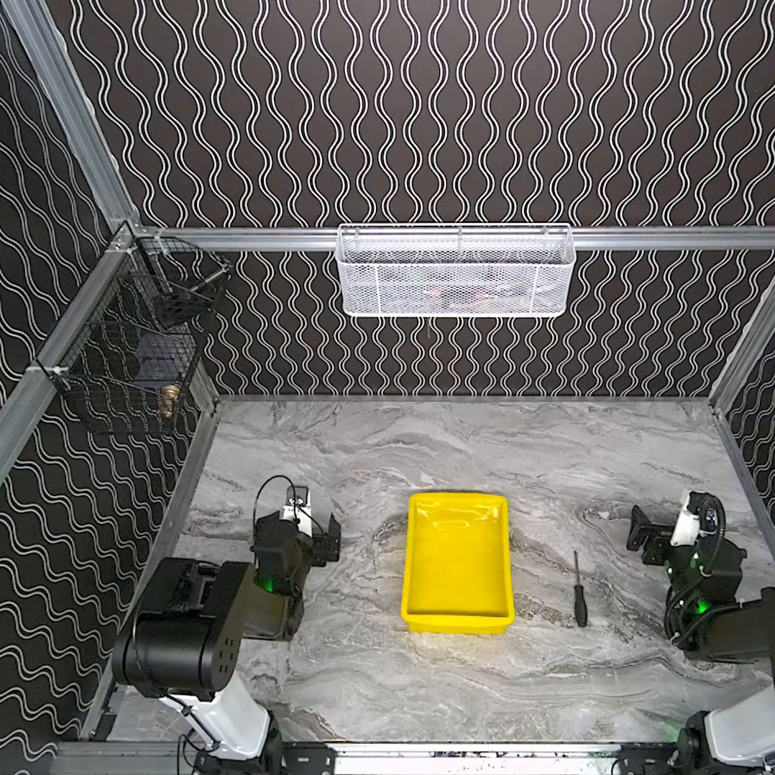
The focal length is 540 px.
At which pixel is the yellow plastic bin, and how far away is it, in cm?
(456, 579), 94.5 cm
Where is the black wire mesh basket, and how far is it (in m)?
(129, 344), 0.961 m
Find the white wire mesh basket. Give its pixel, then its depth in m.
(533, 279), 0.881 m
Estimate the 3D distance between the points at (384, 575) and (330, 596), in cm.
10.1
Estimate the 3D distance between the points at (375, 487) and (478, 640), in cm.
36.5
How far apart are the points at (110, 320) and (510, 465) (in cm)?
77.8
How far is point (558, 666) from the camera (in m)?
0.862
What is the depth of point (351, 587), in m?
0.948
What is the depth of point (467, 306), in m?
0.923
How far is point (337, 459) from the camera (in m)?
1.122
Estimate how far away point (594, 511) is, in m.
1.048
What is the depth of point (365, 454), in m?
1.146
